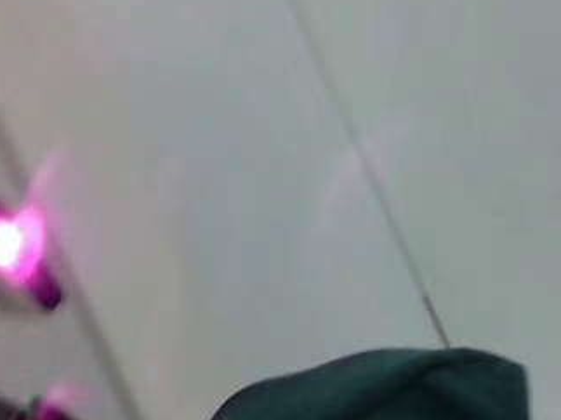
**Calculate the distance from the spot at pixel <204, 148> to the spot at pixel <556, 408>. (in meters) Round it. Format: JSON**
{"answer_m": 0.42}

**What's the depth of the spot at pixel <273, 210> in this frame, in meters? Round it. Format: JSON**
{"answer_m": 0.95}

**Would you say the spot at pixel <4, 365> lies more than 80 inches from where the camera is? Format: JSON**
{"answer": false}

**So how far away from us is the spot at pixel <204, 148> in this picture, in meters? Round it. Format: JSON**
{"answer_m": 1.00}

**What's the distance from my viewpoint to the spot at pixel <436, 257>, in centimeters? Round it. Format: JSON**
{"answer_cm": 79}

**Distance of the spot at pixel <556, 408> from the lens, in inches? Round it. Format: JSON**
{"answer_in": 30}

